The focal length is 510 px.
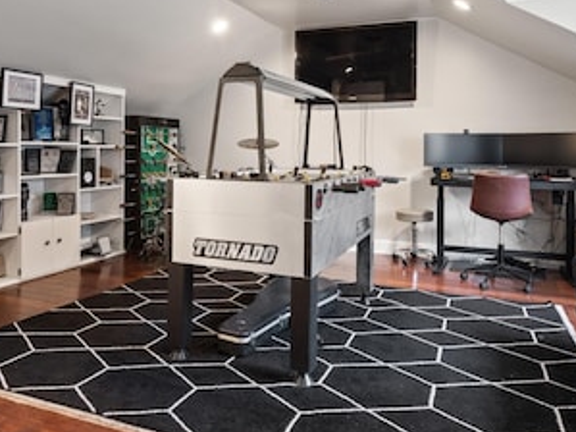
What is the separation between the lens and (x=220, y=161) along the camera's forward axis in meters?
6.31

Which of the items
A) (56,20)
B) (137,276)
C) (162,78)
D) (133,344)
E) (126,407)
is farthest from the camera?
(162,78)

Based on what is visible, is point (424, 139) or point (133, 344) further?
point (424, 139)

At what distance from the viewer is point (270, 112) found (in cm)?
599

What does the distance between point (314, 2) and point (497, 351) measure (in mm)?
3239

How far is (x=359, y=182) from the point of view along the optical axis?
3093mm

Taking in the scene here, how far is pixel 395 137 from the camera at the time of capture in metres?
5.53

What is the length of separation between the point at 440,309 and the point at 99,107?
12.4 feet

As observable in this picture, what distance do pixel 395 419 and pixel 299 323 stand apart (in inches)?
23.5

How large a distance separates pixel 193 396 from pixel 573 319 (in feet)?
8.55

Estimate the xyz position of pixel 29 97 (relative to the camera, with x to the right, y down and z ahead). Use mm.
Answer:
(-2206, -1022, 4205)

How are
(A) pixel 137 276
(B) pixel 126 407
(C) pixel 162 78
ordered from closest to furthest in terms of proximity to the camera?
(B) pixel 126 407, (A) pixel 137 276, (C) pixel 162 78

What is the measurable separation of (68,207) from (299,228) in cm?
318

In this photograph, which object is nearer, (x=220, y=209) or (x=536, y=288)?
(x=220, y=209)

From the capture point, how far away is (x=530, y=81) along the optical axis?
4.99m

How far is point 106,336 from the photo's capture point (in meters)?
3.14

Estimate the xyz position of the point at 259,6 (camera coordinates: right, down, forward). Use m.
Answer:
(-0.28, -2.02, 4.67)

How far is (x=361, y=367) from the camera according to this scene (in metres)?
2.79

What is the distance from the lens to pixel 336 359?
113 inches

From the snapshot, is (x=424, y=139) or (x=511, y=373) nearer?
(x=511, y=373)

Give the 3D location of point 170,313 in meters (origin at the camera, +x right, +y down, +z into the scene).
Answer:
(-0.64, 0.51, 2.83)

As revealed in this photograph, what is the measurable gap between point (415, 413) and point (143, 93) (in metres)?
4.56

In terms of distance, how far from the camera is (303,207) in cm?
246
